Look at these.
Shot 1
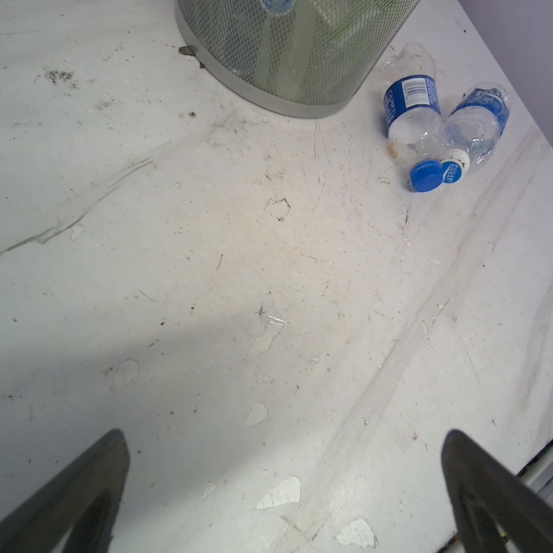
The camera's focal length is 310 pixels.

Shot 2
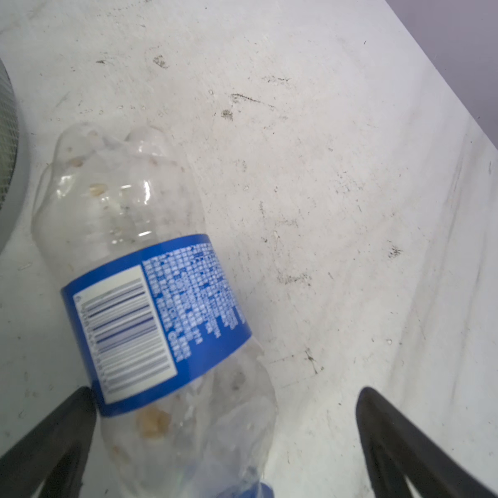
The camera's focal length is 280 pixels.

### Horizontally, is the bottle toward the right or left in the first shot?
right

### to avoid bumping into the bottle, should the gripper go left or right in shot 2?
right

